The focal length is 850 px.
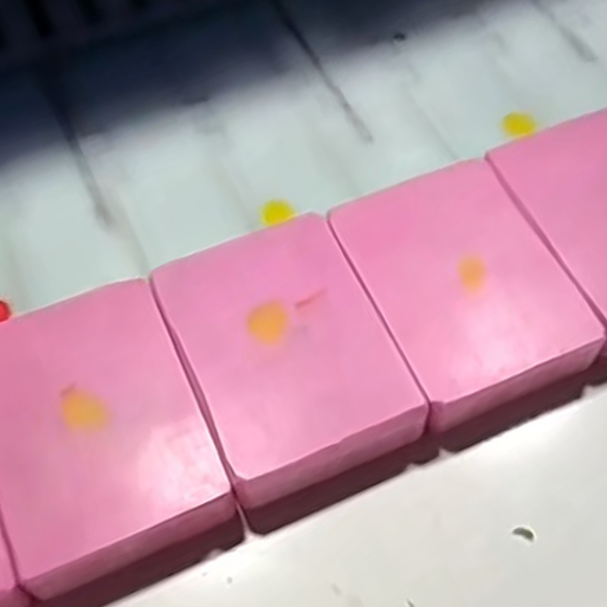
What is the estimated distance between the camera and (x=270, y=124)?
0.31m

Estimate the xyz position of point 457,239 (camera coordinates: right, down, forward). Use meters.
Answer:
(0.049, -0.020, 0.267)

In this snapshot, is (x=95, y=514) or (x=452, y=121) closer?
(x=95, y=514)

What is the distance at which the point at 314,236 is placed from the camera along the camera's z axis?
0.876 ft

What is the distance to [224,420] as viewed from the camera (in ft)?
0.77

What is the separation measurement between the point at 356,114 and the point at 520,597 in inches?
6.93

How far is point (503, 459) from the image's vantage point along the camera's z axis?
24.5cm

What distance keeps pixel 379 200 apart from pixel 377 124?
47 millimetres

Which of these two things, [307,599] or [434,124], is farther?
[434,124]

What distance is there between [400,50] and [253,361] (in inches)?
5.95

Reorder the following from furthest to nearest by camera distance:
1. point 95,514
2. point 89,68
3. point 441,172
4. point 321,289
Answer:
1. point 89,68
2. point 441,172
3. point 321,289
4. point 95,514

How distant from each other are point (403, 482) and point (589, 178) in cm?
11.9

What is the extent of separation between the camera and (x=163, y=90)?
0.32 m

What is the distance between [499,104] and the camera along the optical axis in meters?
0.31

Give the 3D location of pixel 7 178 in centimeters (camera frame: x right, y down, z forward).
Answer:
(-10.2, -4.3, 29.7)

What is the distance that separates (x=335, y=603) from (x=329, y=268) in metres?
0.10

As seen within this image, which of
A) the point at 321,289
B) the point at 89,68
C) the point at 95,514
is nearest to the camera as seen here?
the point at 95,514

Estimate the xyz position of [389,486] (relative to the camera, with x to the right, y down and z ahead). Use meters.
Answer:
(0.025, 0.052, 0.241)

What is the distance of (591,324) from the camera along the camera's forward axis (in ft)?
0.81

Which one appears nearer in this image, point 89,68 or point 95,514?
point 95,514

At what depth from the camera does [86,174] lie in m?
0.30

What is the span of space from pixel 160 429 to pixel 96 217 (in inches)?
3.45

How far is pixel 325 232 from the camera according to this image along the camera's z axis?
0.27m
